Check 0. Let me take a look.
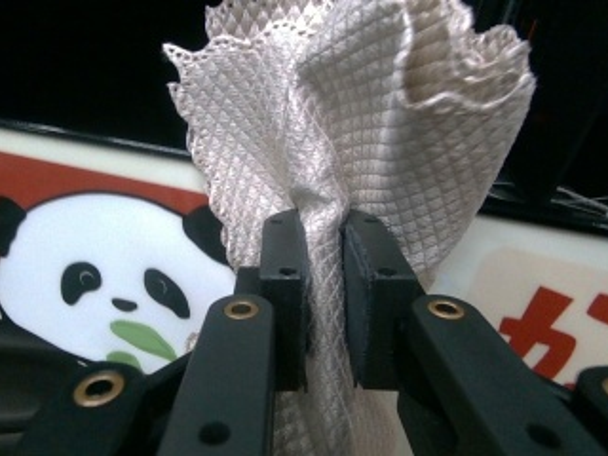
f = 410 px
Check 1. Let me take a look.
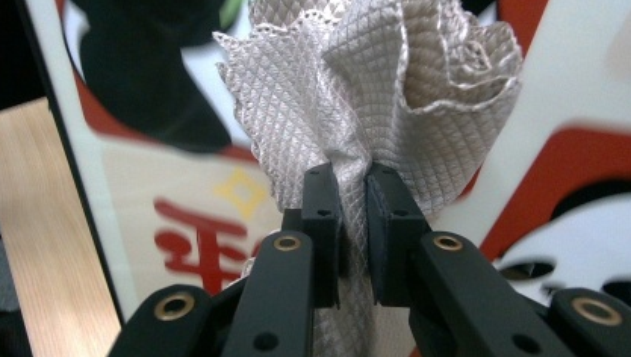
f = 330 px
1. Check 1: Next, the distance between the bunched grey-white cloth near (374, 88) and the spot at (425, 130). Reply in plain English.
In the real scene, the bunched grey-white cloth near (374, 88) and the spot at (425, 130) are separated by 0.02 metres, point to point.
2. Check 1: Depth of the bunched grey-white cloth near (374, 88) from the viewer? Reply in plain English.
The distance from the camera to the bunched grey-white cloth near (374, 88) is 0.09 metres.
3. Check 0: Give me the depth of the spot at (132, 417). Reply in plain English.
The spot at (132, 417) sits 0.05 metres from the camera.
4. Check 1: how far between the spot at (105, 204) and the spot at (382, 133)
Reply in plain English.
distance from the spot at (105, 204) to the spot at (382, 133) is roughly 0.12 metres
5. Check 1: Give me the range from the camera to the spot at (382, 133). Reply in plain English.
The distance between the lens and the spot at (382, 133) is 0.09 metres.
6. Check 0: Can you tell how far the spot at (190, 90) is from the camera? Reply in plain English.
The z-distance from the camera to the spot at (190, 90) is 0.10 metres.
